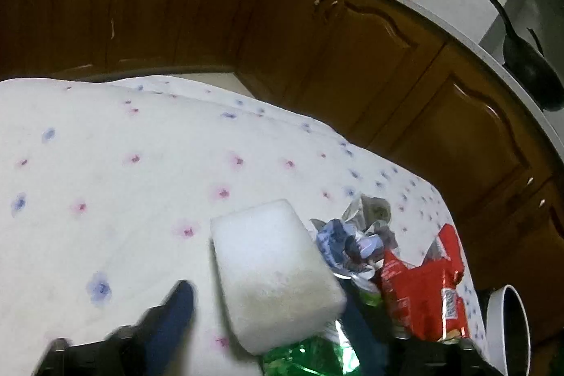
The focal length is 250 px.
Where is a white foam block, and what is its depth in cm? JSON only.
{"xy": [282, 293], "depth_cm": 10.6}
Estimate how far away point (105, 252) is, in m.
0.131
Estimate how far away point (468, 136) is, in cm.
47.6
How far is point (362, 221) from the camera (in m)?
0.168
